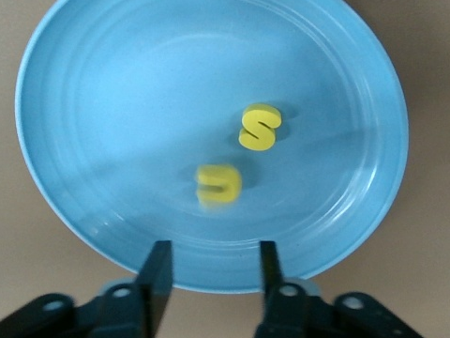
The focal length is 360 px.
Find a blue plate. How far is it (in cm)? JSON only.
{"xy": [122, 63], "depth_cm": 18.7}
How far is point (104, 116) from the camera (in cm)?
20.2
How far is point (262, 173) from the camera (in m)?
0.208
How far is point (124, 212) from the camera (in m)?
0.226
